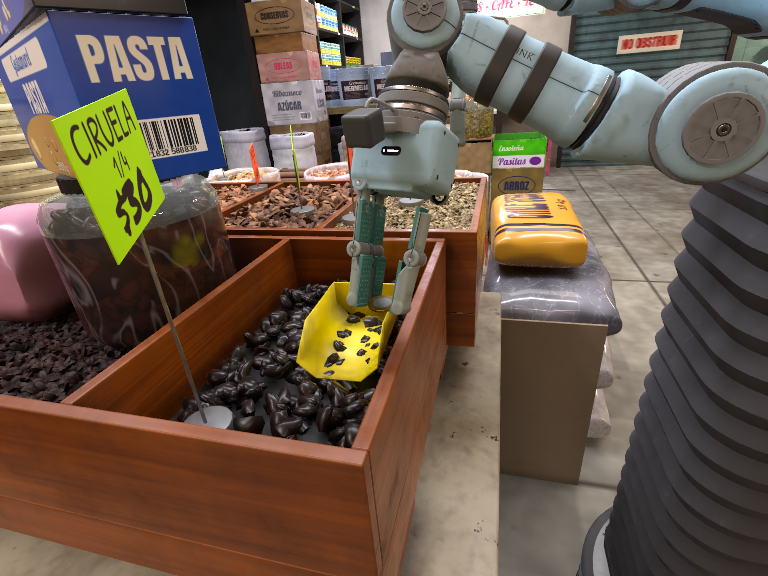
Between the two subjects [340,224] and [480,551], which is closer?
[480,551]

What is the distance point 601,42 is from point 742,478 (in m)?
6.286

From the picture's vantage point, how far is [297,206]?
0.918 meters

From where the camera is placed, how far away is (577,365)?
1.180 metres

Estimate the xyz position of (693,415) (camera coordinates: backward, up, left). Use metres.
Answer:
(-0.597, -0.184, -0.447)

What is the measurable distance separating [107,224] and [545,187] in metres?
5.348

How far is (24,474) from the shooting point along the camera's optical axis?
0.411 meters

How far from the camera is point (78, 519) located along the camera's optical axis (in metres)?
0.426

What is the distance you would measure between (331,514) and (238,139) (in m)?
3.918

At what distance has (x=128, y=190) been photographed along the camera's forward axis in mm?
319

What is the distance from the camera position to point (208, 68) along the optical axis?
532.0 cm

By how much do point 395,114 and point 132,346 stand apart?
1.595ft

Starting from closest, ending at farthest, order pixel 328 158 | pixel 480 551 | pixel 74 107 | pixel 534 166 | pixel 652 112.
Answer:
pixel 652 112 → pixel 74 107 → pixel 480 551 → pixel 534 166 → pixel 328 158

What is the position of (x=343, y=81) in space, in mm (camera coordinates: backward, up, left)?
(-3851, 1926, 378)

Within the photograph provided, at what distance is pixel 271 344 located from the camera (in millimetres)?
596

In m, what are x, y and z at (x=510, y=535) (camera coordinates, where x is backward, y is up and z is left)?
(-1.243, -0.745, -0.381)

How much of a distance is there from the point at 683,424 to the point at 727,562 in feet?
0.676

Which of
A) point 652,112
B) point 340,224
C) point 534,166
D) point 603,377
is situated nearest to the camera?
point 652,112

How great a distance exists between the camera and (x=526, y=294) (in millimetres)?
1368

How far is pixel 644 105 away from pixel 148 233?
540 millimetres

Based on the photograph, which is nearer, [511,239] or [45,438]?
[45,438]

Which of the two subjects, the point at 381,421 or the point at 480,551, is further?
the point at 480,551

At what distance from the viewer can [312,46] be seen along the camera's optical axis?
3571 millimetres
